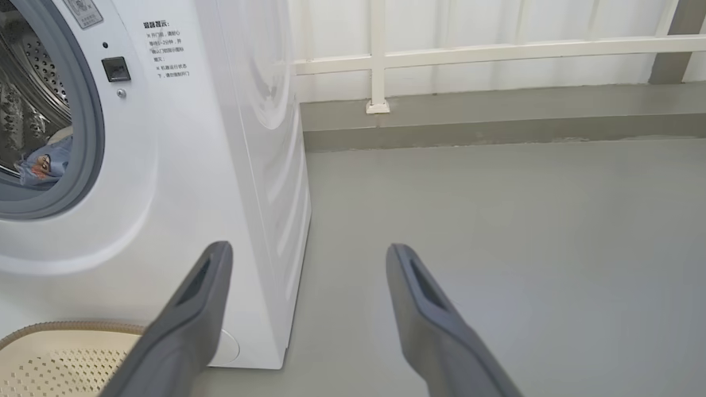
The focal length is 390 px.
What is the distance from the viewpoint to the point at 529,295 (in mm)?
652

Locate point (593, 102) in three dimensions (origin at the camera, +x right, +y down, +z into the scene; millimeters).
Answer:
(655, -266, 1134)

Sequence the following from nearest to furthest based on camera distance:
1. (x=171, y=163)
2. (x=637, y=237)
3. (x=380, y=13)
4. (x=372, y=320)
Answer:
(x=171, y=163), (x=372, y=320), (x=637, y=237), (x=380, y=13)

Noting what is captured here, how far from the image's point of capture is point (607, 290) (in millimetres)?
654

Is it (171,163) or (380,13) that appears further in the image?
(380,13)

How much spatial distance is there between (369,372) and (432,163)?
2.076 ft

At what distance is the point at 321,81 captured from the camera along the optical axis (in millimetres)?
1137

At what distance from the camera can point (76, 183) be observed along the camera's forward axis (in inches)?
15.07

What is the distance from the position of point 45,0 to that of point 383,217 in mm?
691

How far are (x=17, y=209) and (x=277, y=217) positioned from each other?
324 millimetres

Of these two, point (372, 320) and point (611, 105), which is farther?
point (611, 105)

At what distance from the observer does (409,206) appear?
0.885 meters

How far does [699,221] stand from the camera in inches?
30.94

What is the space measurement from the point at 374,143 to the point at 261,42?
65.8 centimetres

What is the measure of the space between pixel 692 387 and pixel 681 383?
1.1 centimetres

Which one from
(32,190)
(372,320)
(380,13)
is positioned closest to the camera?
(32,190)

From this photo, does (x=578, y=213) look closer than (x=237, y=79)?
No

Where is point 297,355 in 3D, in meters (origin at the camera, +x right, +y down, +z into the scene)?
(-0.081, 0.232, 0.567)

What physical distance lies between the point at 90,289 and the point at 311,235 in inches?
17.09

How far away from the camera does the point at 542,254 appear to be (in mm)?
732

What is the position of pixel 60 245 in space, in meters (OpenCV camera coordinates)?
(-0.362, 0.060, 0.430)

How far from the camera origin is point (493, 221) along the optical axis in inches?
32.51

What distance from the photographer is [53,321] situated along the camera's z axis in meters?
0.485
